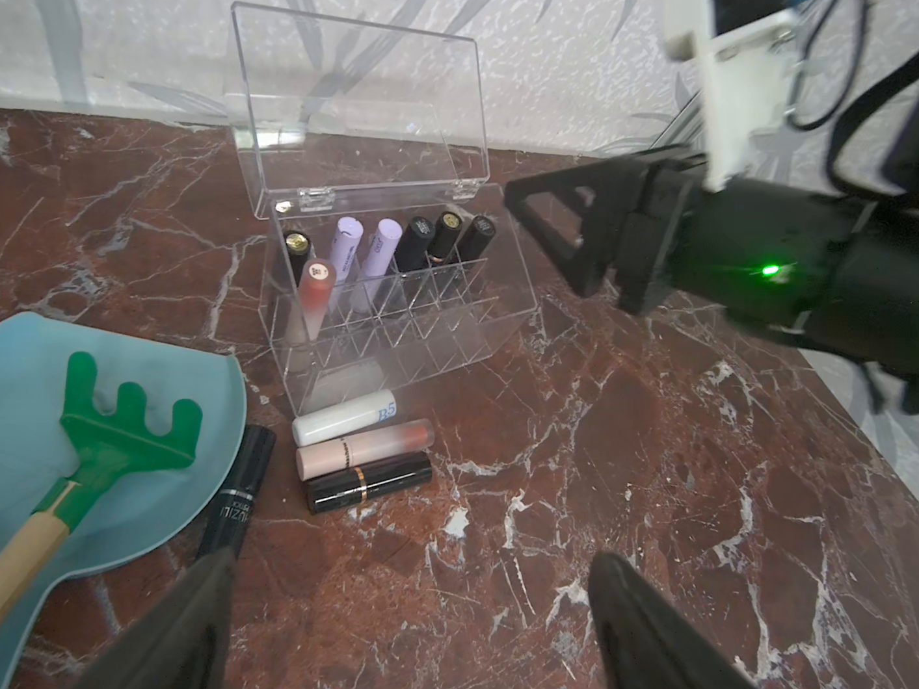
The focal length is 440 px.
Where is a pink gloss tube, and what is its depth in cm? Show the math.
Position in the image: (348, 452)
Edges: (297, 465), (433, 430)
Size in pixels = sqrt((433 - 297)^2 + (465 - 430)^2) = 140 px
Real size ≈ 9.4 cm
Distance from the camera = focal length * real size / size in pixels = 440 * 9.4 / 140 = 29.5 cm
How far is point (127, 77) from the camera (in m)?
0.384
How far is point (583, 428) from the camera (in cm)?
37.3
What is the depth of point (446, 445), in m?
0.319
